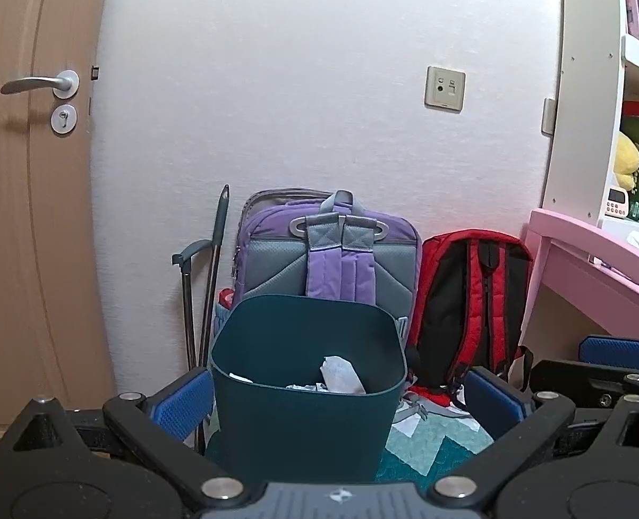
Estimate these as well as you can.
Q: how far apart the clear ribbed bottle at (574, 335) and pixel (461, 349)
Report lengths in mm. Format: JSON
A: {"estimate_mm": null}
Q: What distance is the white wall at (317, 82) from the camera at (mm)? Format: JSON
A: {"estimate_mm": 721}
